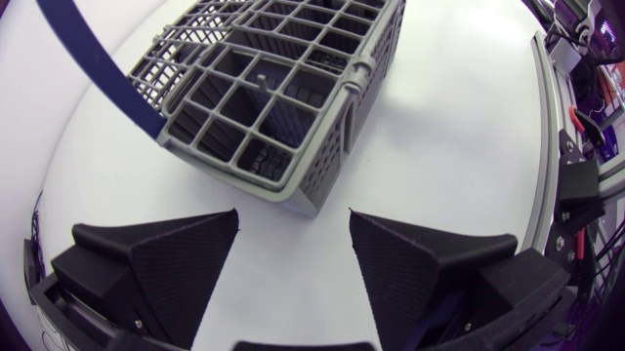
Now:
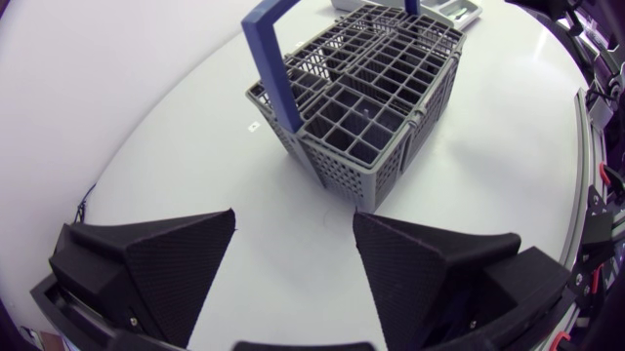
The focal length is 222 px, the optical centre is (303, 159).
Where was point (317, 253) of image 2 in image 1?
hidden
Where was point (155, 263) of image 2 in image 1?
on the gripper
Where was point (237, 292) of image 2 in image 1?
hidden
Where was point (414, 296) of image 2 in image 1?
on the gripper
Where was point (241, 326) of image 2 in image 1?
hidden
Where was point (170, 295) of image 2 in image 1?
on the gripper
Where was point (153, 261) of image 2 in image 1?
on the gripper
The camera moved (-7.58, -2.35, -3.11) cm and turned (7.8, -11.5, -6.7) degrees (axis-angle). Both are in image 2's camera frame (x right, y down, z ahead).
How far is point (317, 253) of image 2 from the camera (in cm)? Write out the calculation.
Match in image 1: hidden, so can't triangulate
Depth by eye ≈ 22.8 cm
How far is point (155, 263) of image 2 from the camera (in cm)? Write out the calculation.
Match in image 1: it moves with the camera, so can't triangulate
Depth by eye ≈ 4.6 cm
